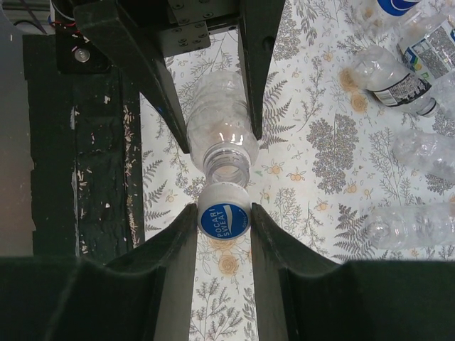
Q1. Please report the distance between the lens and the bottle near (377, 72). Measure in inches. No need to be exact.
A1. 16 inches.

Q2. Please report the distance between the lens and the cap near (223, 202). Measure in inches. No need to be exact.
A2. 5 inches.

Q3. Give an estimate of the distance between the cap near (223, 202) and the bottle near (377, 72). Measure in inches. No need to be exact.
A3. 15 inches.

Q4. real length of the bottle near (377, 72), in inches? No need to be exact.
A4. 6 inches.

